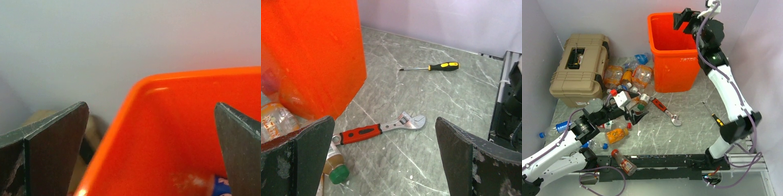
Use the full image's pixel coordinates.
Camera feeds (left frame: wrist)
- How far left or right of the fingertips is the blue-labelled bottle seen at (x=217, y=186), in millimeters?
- Around 127 mm to the right.
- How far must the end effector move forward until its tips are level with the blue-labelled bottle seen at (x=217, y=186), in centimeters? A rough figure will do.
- 4 cm.
